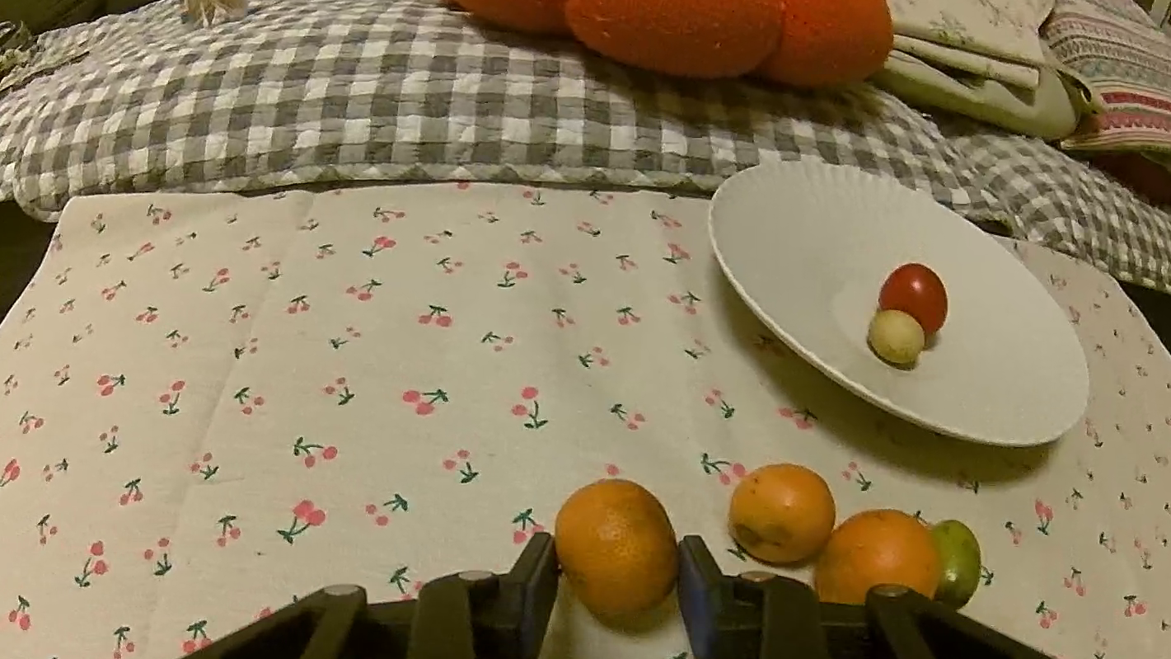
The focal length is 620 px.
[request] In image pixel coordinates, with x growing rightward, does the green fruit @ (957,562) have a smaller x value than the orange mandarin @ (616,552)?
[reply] No.
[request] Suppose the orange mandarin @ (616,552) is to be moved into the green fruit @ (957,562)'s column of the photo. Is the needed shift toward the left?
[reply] No.
